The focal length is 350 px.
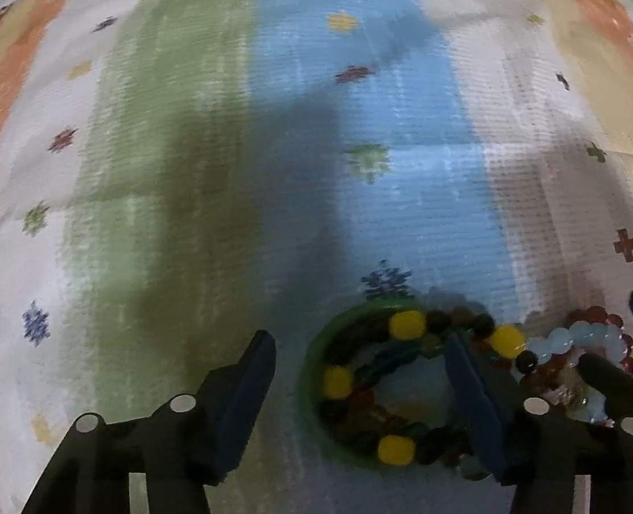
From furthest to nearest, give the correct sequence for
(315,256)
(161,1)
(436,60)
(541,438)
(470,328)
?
(161,1) > (436,60) > (315,256) > (470,328) > (541,438)

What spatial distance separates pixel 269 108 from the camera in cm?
17.1

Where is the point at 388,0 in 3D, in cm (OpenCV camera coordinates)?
(4.5, -18.1, 19.4)

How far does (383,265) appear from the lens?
0.486 feet

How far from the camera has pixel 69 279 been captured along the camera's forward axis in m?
0.15

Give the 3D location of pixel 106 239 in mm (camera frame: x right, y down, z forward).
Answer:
(-107, -8, 155)

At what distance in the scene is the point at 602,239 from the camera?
0.14 m

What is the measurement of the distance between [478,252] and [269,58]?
0.515 feet

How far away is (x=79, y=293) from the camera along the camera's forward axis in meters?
0.15

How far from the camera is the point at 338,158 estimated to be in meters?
0.16

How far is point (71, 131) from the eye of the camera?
175 mm

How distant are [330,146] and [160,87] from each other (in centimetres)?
11.4

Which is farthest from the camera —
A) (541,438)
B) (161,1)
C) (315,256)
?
(161,1)

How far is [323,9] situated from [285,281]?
0.18 m

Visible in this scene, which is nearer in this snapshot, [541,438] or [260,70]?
[541,438]

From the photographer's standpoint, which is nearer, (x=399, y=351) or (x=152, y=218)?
(x=399, y=351)

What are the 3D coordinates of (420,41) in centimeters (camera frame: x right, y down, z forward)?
(6.0, -13.3, 17.9)

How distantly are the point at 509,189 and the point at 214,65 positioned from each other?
0.18m

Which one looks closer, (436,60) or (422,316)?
(422,316)

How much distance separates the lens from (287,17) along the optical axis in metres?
0.19

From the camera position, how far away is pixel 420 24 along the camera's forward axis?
7.29 inches

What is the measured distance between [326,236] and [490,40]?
6.82 inches

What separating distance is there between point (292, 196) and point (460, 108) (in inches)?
3.99
